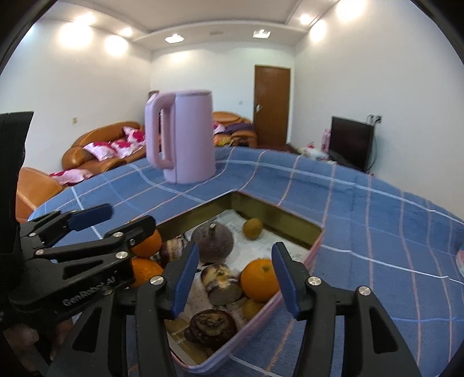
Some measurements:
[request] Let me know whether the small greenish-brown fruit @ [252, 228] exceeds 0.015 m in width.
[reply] Yes.
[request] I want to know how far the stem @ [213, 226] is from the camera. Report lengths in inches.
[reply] It's 7.0 in away.
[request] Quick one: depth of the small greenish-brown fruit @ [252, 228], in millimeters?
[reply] That's 231 mm.
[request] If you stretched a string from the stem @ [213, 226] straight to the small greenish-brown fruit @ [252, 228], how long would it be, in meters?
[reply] I get 0.071 m.
